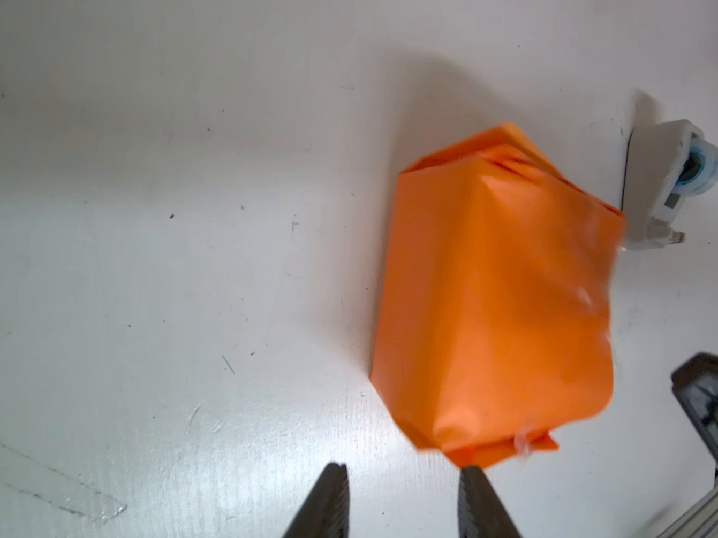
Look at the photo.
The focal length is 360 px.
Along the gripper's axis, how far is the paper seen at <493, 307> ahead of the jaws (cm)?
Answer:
roughly 10.9 cm
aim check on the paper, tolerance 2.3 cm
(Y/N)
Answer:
N
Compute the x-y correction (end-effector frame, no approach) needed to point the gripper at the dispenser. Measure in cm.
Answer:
25.7 cm to the right; 1.1 cm up
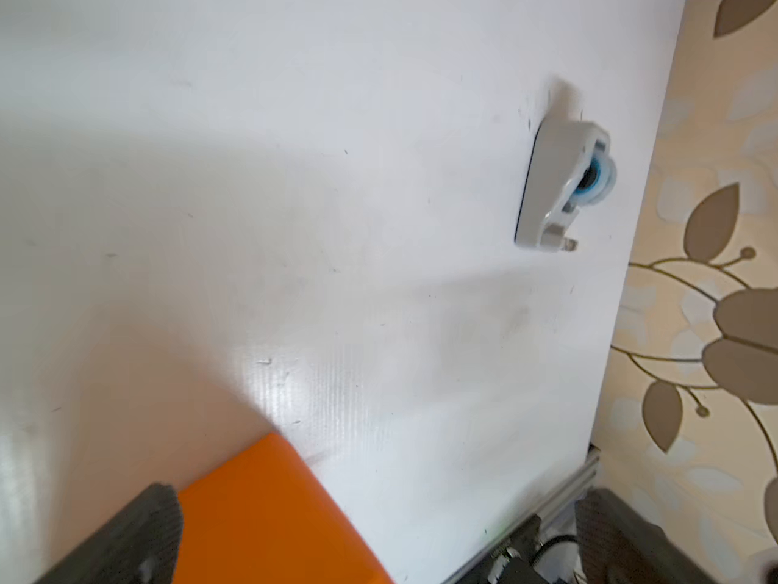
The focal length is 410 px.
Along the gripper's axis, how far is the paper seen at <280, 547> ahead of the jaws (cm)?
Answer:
roughly 6.0 cm
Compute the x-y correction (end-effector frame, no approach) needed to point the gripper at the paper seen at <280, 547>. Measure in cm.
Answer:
4.8 cm to the left; 10.8 cm down
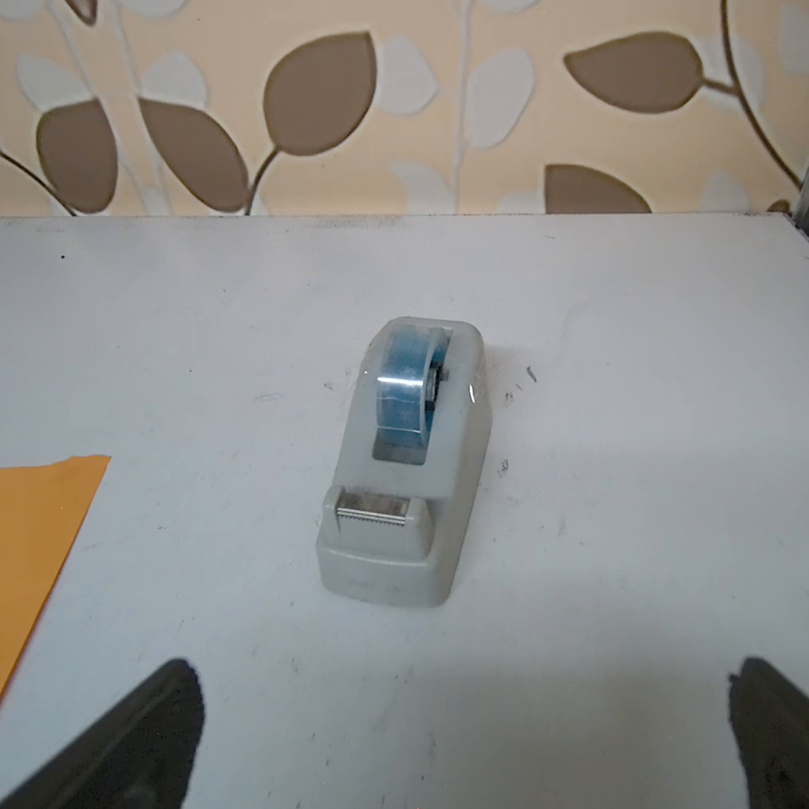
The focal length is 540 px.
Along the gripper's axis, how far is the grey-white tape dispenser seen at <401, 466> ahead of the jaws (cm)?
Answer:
roughly 11.7 cm
